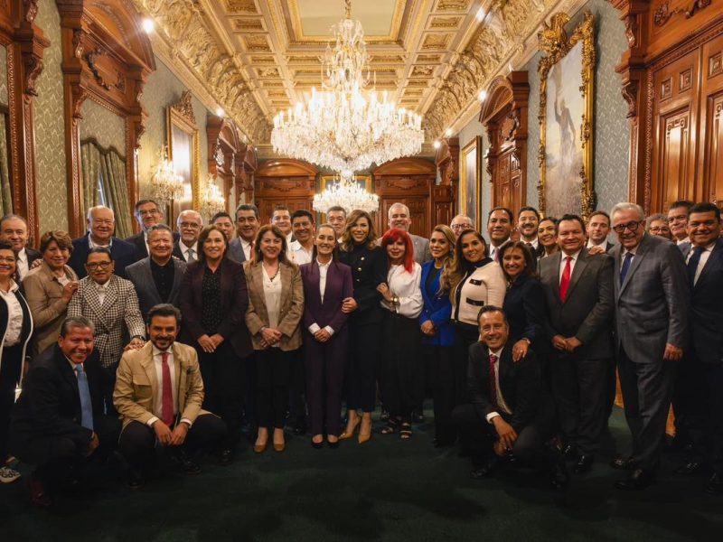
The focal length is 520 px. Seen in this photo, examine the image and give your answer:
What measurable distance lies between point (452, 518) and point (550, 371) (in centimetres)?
121

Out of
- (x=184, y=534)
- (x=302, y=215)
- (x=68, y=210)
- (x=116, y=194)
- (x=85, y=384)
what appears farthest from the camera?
(x=116, y=194)

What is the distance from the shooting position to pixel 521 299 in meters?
3.32

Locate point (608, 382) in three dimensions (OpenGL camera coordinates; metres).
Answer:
(1.64, -0.74, -3.47)

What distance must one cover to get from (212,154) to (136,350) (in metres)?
7.52

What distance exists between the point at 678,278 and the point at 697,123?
5.83 feet

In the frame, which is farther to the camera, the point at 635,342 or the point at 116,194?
the point at 116,194

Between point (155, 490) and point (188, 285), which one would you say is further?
point (188, 285)

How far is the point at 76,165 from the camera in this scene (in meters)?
4.96

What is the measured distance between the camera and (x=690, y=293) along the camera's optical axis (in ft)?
9.83

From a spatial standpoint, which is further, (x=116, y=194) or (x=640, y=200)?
(x=116, y=194)

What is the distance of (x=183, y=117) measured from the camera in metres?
8.22

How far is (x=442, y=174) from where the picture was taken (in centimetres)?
1434

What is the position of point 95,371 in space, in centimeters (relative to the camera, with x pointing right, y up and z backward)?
(-159, -60, -312)

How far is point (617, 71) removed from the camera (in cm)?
475

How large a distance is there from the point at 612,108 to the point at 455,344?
10.2 ft

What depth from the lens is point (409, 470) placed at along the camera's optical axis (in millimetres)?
3287

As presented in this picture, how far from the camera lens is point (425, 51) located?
965 centimetres

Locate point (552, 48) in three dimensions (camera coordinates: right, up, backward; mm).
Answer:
(2244, 2615, -6141)

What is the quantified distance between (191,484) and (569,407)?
239 cm

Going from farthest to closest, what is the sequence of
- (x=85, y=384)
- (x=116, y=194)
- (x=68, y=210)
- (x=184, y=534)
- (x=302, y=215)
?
(x=116, y=194)
(x=68, y=210)
(x=302, y=215)
(x=85, y=384)
(x=184, y=534)

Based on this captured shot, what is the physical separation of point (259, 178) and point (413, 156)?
452 cm

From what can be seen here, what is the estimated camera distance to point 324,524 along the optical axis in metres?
2.65
